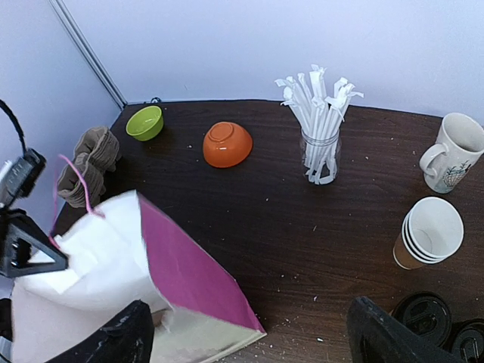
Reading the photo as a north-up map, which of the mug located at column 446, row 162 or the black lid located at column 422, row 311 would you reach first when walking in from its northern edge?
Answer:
the mug
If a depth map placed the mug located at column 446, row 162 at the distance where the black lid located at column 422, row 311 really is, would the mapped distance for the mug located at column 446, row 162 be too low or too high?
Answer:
too low
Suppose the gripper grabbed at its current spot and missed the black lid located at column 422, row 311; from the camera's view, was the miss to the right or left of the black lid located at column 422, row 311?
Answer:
left
